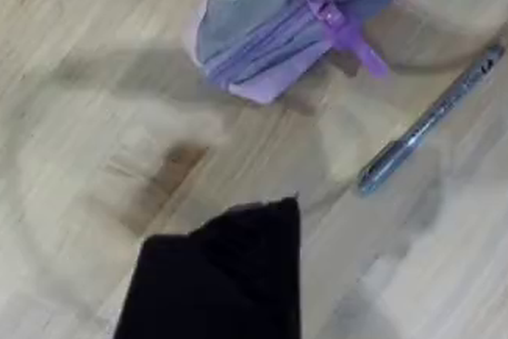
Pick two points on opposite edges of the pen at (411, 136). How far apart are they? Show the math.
True span ≈ 14.4 cm
Opposite edges: (359, 189), (503, 45)
Apparent span = √((503 - 359)² + (189 - 45)²) = 204 px
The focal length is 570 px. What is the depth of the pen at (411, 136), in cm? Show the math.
Distance = focal length × true span / apparent span = 570 × 14.4 / 204 = 40.2 cm
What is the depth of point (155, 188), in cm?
37.3
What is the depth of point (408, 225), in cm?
40.6
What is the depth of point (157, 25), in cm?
36.6
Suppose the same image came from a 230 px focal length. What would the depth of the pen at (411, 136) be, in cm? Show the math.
Distance = focal length × true span / apparent span = 230 × 14.4 / 204 = 16.2 cm
